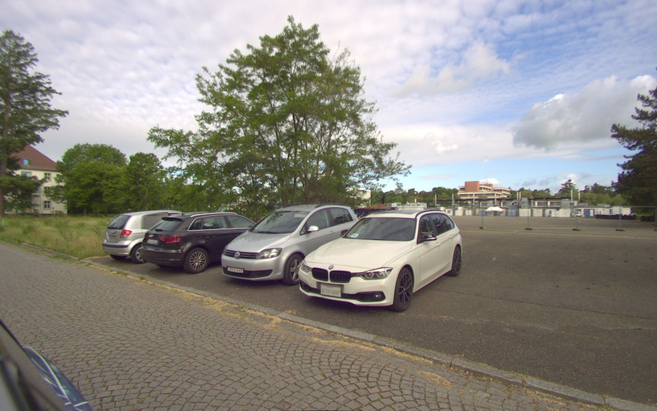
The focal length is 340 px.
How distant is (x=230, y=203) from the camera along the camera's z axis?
524 inches

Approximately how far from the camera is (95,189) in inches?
2559

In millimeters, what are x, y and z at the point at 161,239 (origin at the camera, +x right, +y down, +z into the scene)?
(-3797, 804, 8007)

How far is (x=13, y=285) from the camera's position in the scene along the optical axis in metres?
6.83

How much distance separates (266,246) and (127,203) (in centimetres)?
6267

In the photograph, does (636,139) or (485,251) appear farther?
(636,139)

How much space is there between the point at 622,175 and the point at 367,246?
149 ft

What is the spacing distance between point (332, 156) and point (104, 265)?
8.94 meters

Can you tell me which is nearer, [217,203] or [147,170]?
[217,203]

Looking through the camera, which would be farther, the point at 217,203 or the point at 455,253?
the point at 217,203

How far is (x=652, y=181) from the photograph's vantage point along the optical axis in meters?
32.8

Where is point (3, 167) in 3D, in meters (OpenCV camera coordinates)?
(-50.93, -5.67, 54.39)

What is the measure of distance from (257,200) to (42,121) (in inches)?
2527

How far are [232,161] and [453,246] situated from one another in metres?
13.2

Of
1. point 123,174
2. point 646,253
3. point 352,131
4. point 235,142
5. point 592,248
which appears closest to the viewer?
point 646,253

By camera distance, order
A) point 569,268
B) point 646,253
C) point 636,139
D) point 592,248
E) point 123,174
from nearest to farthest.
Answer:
1. point 569,268
2. point 646,253
3. point 592,248
4. point 636,139
5. point 123,174

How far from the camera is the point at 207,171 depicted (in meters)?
14.2

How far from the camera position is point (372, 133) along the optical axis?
71.7ft

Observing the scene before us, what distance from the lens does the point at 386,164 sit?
58.6 feet

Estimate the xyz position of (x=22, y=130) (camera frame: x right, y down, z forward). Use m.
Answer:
(-46.91, -11.16, 53.23)

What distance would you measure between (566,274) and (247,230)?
6921mm

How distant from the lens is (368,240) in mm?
5719

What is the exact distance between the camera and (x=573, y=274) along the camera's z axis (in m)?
7.12
